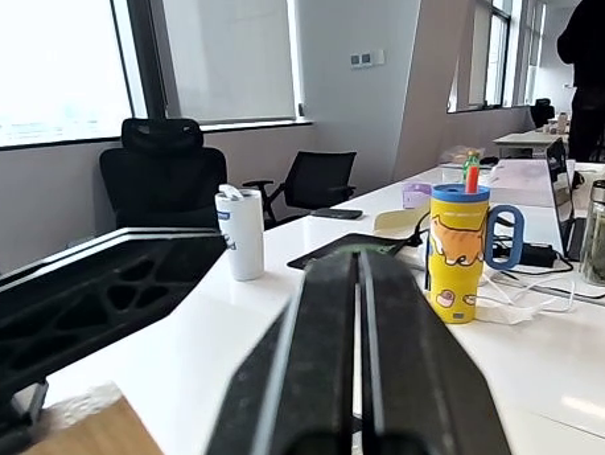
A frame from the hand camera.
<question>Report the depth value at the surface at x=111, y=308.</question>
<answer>13.8 centimeters</answer>
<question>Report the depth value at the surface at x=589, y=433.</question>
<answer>36.3 centimeters</answer>
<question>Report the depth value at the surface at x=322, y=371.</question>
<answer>6.0 centimeters</answer>
